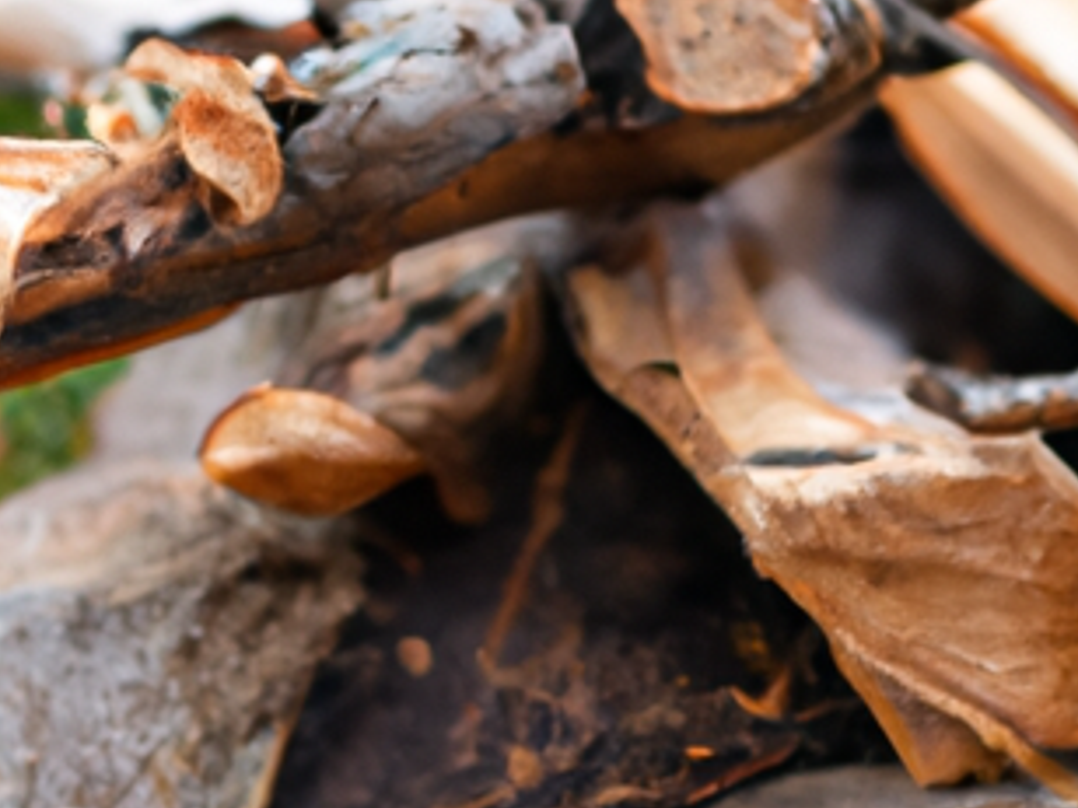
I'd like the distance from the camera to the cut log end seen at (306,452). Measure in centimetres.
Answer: About 63.6 centimetres.
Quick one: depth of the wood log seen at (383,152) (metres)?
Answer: 0.597 metres.
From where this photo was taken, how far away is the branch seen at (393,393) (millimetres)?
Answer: 663 millimetres.
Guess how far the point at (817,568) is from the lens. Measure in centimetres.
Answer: It's 60.4 centimetres away.
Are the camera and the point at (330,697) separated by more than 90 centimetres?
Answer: No
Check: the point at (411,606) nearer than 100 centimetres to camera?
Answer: Yes
